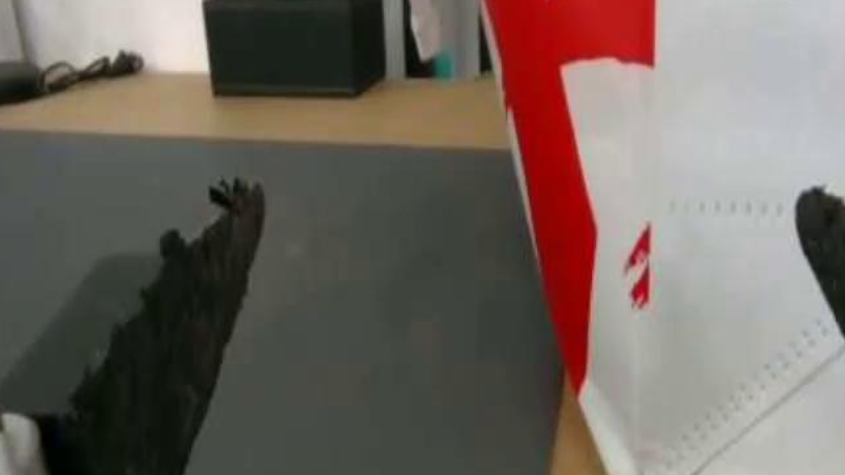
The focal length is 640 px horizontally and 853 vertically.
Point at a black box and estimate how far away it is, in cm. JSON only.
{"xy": [279, 41], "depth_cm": 79.5}
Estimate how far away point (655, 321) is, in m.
0.24
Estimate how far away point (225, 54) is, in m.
0.82
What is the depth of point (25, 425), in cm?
7.2
